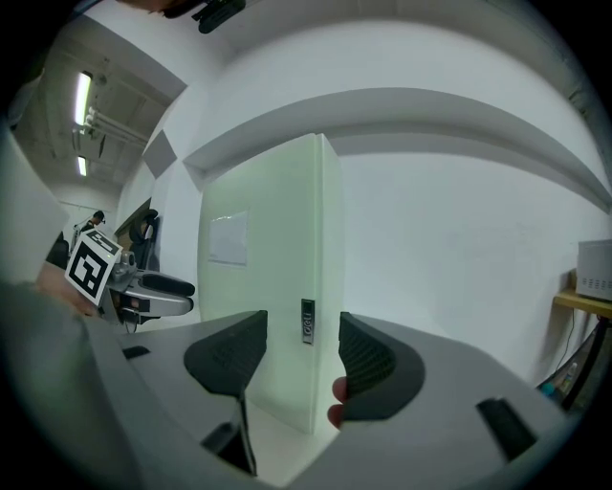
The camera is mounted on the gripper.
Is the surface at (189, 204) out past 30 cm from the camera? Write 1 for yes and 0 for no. 1
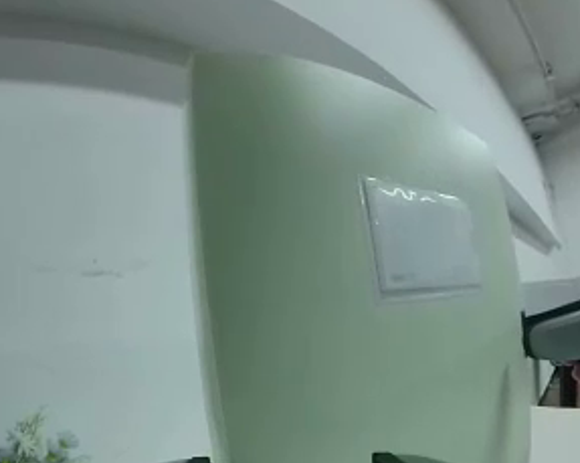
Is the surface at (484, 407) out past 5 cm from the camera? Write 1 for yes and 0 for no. 1
